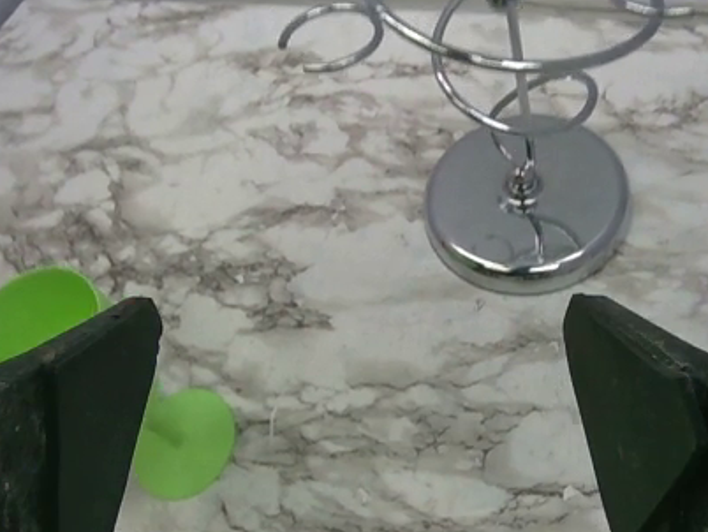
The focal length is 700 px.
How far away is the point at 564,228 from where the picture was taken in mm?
461

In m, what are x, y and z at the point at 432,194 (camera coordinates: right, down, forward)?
(0.058, -0.053, 0.506)

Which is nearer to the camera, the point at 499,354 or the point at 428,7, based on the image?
the point at 499,354

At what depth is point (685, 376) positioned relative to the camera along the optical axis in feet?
0.310

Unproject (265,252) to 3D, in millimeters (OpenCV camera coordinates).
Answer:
(-68, -11, 543)

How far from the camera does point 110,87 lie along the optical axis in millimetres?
702

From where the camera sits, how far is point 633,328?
0.382ft

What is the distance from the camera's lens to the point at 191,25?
2.362 feet

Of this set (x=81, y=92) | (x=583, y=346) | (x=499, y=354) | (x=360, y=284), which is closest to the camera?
(x=583, y=346)

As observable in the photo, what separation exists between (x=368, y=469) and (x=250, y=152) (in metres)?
0.296

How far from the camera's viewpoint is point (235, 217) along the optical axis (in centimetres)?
56.9

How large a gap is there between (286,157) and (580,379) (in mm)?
474

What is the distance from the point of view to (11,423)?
94 millimetres

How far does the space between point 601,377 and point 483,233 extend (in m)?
0.356

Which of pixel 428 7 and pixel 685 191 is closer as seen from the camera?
pixel 685 191

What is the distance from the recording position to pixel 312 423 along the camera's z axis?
1.515 ft

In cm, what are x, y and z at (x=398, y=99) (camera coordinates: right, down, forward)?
(3.9, -14.3, 58.7)

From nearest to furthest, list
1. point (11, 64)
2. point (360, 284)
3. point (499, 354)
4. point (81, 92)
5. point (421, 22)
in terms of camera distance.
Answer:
point (499, 354) < point (360, 284) < point (421, 22) < point (81, 92) < point (11, 64)

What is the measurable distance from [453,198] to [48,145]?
0.417 m

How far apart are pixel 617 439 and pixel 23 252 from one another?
0.598 metres

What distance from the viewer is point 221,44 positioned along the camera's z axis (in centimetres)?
69.1

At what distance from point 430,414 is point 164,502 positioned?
181mm

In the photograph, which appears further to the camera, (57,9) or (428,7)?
(57,9)
